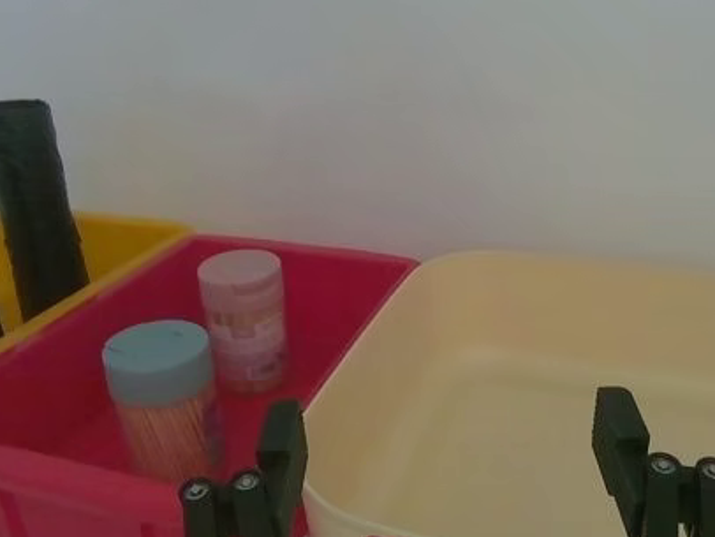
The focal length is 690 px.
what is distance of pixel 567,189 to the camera 0.442 meters
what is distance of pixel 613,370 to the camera 0.425 meters
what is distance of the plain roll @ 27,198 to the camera 0.460 meters
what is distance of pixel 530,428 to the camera 0.391 meters
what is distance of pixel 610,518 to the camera 0.325 meters
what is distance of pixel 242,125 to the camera 0.526 meters
